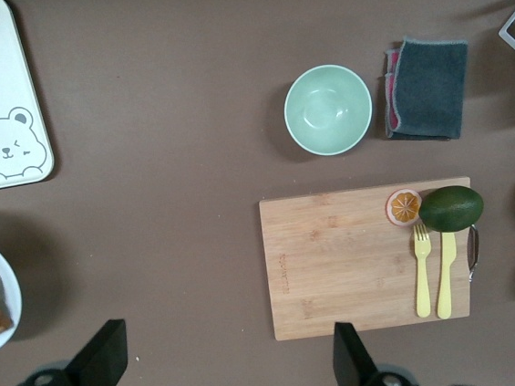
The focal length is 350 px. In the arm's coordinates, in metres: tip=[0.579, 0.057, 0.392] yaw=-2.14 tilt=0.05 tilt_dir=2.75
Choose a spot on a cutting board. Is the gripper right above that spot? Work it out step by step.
Cutting board: pixel (342, 265)
Spot straight below the gripper: (245, 199)
Offset right in the image: about 0.153 m
Offset up in the image: about -0.106 m
Image right, in the arm's axes = (cos(yaw), sin(yaw)) = (cos(-2.14), sin(-2.14)) = (-0.539, -0.842)
Image up, in the arm's axes = (-sin(yaw), cos(yaw)) = (0.842, -0.539)
Move = offset right * image right + offset up * image up = 0.153 * (-0.539, -0.842) + (-0.106) * (0.842, -0.539) = (-0.172, -0.072) m
Target = tip + move = (0.579, 0.057) + (-0.172, -0.072) = (0.407, -0.015) m
Distance to move = sqrt((-0.172)^2 + (-0.072)^2) = 0.186 m
Lined up (within 0.02 m)? 0.186 >= 0.02, so no
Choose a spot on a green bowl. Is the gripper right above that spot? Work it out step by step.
Green bowl: pixel (328, 104)
Spot straight below the gripper: (245, 199)
Offset right in the image: about 0.124 m
Offset up in the image: about 0.141 m
Image right, in the arm's axes = (cos(yaw), sin(yaw)) = (cos(-2.14), sin(-2.14)) = (-0.539, -0.842)
Image up, in the arm's axes = (-sin(yaw), cos(yaw)) = (0.842, -0.539)
Move = offset right * image right + offset up * image up = 0.124 * (-0.539, -0.842) + 0.141 * (0.842, -0.539) = (0.052, -0.180) m
Target = tip + move = (0.579, 0.057) + (0.052, -0.180) = (0.631, -0.123) m
Distance to move = sqrt(0.052^2 + (-0.180)^2) = 0.187 m
Lined up (within 0.02 m)? 0.187 >= 0.02, so no
